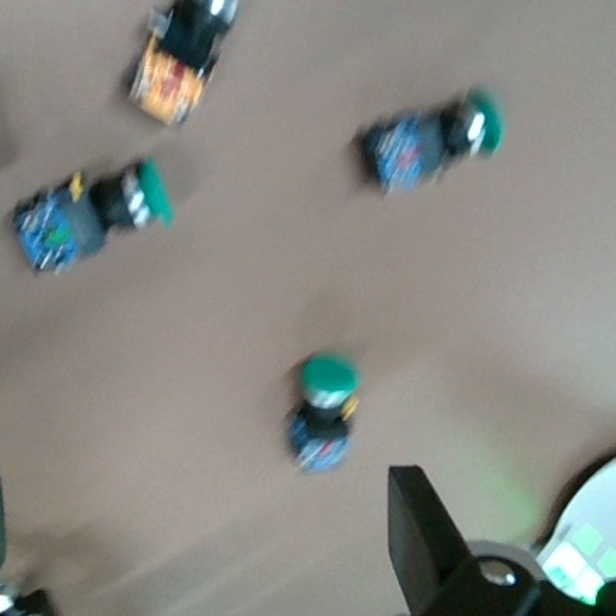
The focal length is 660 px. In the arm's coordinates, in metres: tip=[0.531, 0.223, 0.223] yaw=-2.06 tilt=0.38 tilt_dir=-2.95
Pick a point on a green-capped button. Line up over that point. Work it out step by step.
Green-capped button: pixel (323, 409)
Spot straight below the gripper: (121, 211)
Offset right in the image ≈ 0.122 m
Offset up in the image ≈ -0.159 m
Image right, in the arm's axes = (cos(yaw), sin(yaw)) = (cos(-2.06), sin(-2.06)) = (-0.470, -0.883)
Image up, in the arm's axes = (-sin(yaw), cos(yaw)) = (0.883, -0.470)
Move = offset right · image right + offset up · image up = 0.122 · (-0.470, -0.883) + (-0.159) · (0.883, -0.470) = (-0.198, -0.033) m
Goal = tip + move = (0.531, 0.223) + (-0.198, -0.033) = (0.333, 0.190) m
Length of the move = √((-0.198)² + (-0.033)²) = 0.201 m
Lined up already (within 0.02 m)? 0.201 ≥ 0.02, so no
